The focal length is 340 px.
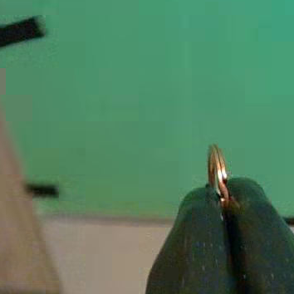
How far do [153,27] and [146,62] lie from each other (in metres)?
0.027

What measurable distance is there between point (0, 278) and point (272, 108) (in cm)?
67.3

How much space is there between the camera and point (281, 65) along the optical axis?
23.9cm

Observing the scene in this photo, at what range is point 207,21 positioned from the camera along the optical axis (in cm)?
23.7

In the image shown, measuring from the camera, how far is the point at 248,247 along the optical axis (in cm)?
6.2

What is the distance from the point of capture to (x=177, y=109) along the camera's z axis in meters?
0.273

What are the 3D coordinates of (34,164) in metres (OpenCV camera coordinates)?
(-0.104, 0.017, 0.335)

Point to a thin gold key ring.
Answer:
[216, 168]

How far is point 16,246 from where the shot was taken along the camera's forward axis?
2.115 feet

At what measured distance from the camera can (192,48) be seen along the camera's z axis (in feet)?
0.812

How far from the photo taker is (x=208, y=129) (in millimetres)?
276

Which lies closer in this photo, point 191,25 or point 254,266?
point 254,266

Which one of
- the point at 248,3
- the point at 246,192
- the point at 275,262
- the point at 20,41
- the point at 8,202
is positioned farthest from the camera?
the point at 8,202

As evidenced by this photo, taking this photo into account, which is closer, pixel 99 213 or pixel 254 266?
pixel 254 266

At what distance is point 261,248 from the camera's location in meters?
0.060

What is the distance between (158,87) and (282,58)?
0.314 ft

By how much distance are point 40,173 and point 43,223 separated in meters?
0.068

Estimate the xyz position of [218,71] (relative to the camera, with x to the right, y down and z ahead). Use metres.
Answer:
(0.054, -0.056, 0.252)
